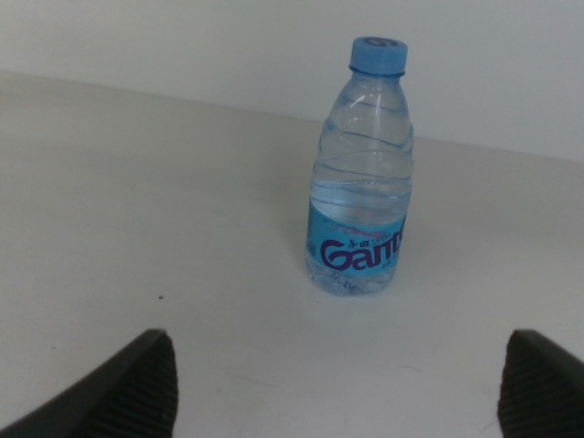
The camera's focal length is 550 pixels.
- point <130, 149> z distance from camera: 54.7 cm
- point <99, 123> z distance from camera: 59.8 cm
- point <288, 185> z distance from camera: 50.2 cm
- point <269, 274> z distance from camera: 38.4 cm
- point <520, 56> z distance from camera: 56.0 cm
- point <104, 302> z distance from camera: 34.9 cm
